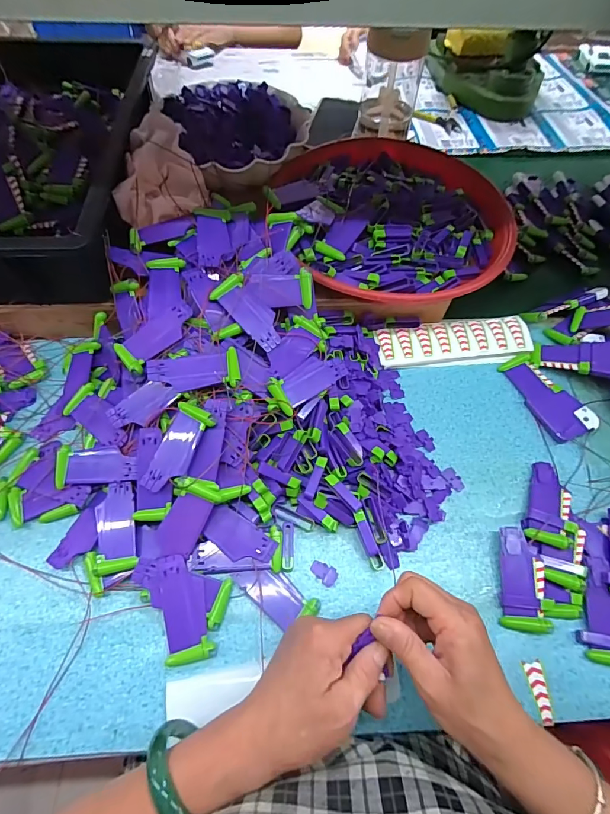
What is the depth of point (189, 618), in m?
0.360
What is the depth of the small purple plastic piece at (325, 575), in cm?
39.4
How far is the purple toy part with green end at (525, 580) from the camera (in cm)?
38.8
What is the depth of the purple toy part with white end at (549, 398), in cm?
48.4
